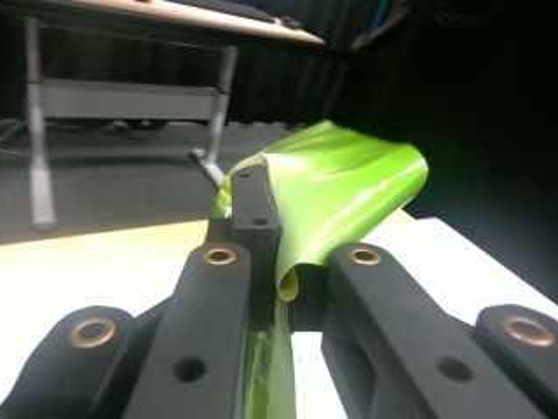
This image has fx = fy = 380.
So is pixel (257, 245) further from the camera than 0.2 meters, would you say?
No.
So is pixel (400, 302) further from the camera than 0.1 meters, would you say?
No.
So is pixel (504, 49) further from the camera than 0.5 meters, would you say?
Yes.
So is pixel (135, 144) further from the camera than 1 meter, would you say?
Yes.
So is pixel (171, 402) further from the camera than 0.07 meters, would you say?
No.
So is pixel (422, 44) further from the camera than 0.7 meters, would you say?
Yes.
